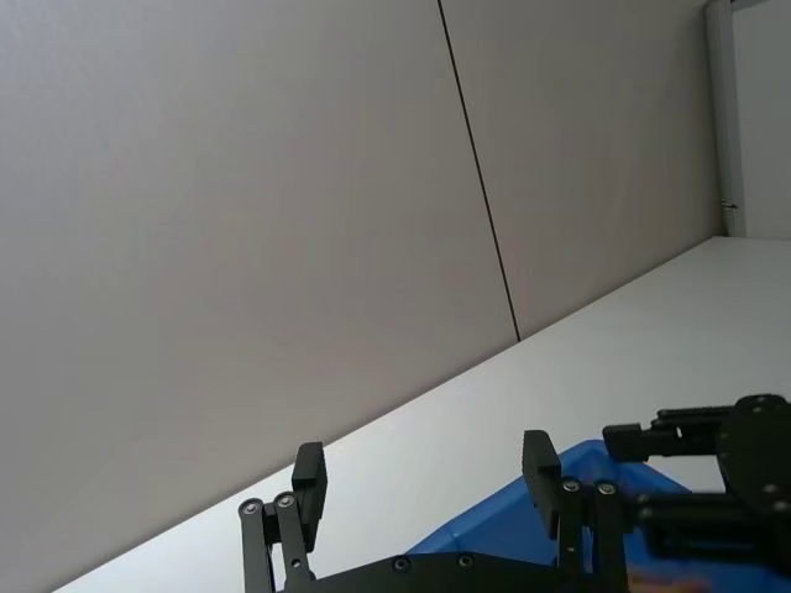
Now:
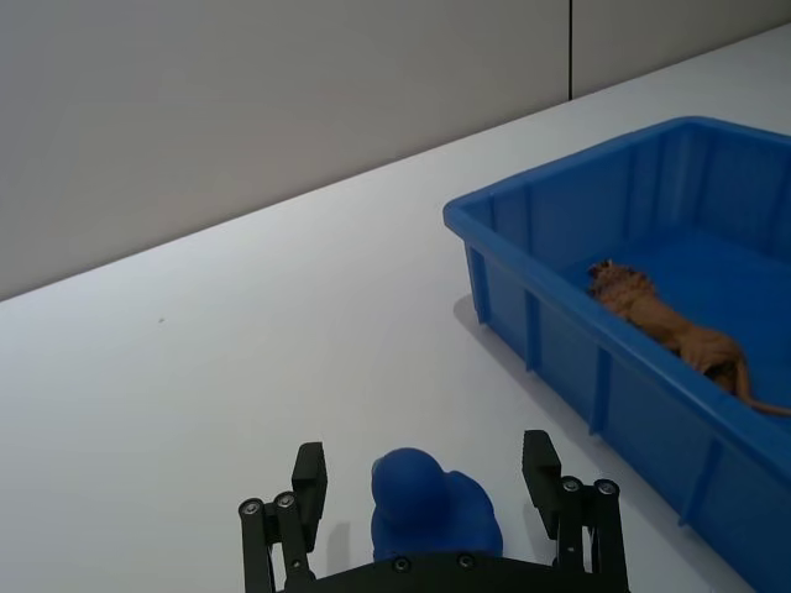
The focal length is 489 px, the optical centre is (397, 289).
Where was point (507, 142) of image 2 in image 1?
[462, 403]
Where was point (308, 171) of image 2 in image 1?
[282, 451]
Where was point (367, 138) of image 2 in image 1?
[335, 412]
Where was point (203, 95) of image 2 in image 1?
[183, 410]
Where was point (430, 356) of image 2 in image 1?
out of view
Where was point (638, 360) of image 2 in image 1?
out of view
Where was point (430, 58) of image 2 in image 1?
[385, 336]
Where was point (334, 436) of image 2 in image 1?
out of view
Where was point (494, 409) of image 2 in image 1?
out of view
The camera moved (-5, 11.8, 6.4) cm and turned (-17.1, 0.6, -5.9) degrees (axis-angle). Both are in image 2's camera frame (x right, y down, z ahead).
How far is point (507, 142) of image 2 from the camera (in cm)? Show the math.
In image 1: (462, 403)
Lens distortion: small
Without the rotation = (462, 403) rotated by (17.1, -0.6, 5.9) degrees = (451, 261)
Shift in y = 261 − 142 = 119 px
Pixels from centre = 261 − 289 = -28 px
Depth = (focal length × move down − pixels from centre × move ahead) ÷ shift = (489 × 11.8 − (-28) × 6.4) ÷ 119 = (5770.2 − (-179.2)) ÷ 119 = 5949.4 ÷ 119 = 50.0 cm
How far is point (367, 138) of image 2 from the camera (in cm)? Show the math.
In image 1: (335, 412)
Lens distortion: small
Without the rotation = (335, 412) rotated by (17.1, -0.6, 5.9) degrees = (327, 257)
Shift in y = 257 − 138 = 119 px
Pixels from centre = 257 − 289 = -32 px
Depth = (focal length × move down − pixels from centre × move ahead) ÷ shift = (489 × 11.8 − (-32) × 6.4) ÷ 119 = (5770.2 − (-204.8)) ÷ 119 = 5975 ÷ 119 = 50.2 cm
